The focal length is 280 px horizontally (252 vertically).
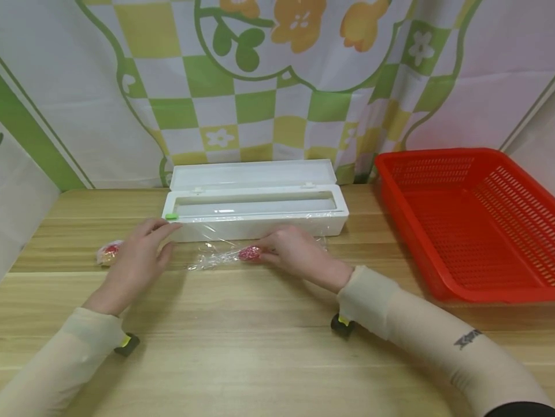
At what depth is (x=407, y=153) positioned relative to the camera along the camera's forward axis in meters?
0.607

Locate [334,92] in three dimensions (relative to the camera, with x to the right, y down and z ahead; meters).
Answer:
(0.097, -0.223, 0.498)

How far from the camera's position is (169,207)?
520 mm

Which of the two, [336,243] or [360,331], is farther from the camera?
[336,243]

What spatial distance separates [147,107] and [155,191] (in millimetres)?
252

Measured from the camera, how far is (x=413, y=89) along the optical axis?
50.5 cm

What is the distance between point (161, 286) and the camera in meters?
0.481

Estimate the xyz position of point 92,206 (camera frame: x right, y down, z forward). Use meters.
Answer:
(-0.422, -0.004, 0.619)

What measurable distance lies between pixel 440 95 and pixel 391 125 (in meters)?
0.094

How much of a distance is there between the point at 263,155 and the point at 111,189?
379 mm

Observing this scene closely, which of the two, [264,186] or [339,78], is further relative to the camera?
[264,186]

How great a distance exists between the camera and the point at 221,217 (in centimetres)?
50.7

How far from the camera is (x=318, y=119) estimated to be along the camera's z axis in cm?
54.2

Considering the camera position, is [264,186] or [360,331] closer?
[360,331]

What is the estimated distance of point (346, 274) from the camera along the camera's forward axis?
40.6 centimetres

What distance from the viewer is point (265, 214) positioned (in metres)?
0.524

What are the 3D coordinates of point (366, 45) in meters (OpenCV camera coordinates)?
(0.130, -0.264, 0.424)

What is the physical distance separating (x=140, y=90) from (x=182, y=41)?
0.112 m

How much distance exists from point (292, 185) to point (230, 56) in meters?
0.269

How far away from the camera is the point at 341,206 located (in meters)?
0.539

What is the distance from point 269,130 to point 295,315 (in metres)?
0.392
